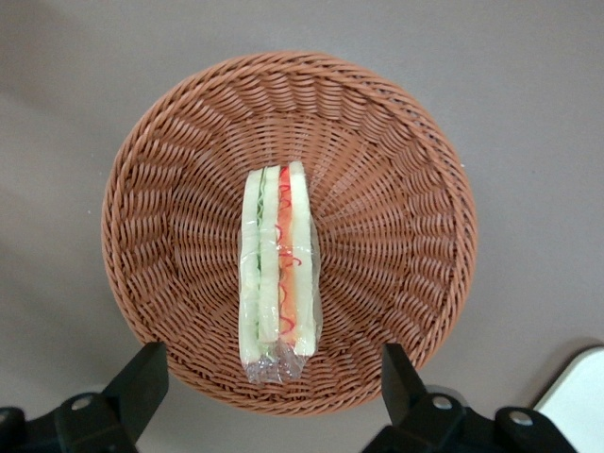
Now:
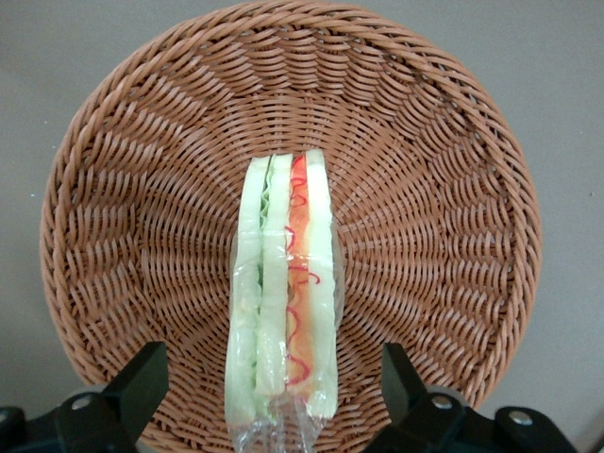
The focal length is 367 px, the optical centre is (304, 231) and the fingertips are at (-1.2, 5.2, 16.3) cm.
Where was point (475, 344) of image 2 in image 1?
[434, 302]
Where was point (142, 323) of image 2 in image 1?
[181, 302]
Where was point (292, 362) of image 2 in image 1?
[282, 320]
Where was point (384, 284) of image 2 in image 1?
[362, 259]
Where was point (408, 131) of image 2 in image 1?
[371, 137]
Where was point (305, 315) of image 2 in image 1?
[290, 288]
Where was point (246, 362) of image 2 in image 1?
[252, 322]
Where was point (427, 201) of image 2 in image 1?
[391, 191]
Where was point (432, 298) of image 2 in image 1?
[404, 268]
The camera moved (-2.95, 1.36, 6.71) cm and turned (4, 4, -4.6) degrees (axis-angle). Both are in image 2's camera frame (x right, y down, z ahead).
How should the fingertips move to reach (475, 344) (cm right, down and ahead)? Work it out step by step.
In image 1: (434, 302)
Lens distortion: small
With the camera's turn undone = (434, 302) rotated by (-4, -4, 4.6) degrees = (401, 336)
Parallax in x = 401 − 475 = -74 px
Pixels from centre = 401 − 304 = 97 px
Depth = (focal length × move right − pixels from centre × move ahead) ÷ parallax = (367 × (-2.95) − 97 × 6.71) ÷ (-74) = (-1082.65 − 650.87) ÷ (-74) = -1733.52 ÷ (-74) = 23.4 cm
Right of the camera = (x − centre x) × depth ÷ focal length = (475 − 304) × 23.4 ÷ 367 = 10.9 cm
Down from the camera = (y − centre y) × depth ÷ focal length = (344 − 231) × 23.4 ÷ 367 = 7.2 cm
From the fingertips = (right, down, depth) − fingertips = (10.9, 7.2, 23.4) − (-1.2, 5.2, 16.3) = (12.1, 2.0, 7.1) cm
Is that point where the fingertips would close? no
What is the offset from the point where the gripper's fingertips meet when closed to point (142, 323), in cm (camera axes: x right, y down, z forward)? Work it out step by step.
In image 1: (181, 302)
Lens distortion: small
With the camera's turn undone = (181, 302) rotated by (-4, -4, 4.6) degrees = (143, 320)
Parallax in y = 320 − 323 = -3 px, too small to triangulate
Estimated depth ≈ 25.6 cm
Right of the camera = (x − centre x) × depth ÷ focal length = (142 − 304) × 25.6 ÷ 367 = -11.3 cm
Down from the camera = (y − centre y) × depth ÷ focal length = (323 − 231) × 25.6 ÷ 367 = 6.4 cm
From the fingertips = (right, down, depth) − fingertips = (-11.3, 6.4, 25.6) − (-1.2, 5.2, 16.3) = (-10.1, 1.2, 9.3) cm
Is that point where the fingertips would close? no
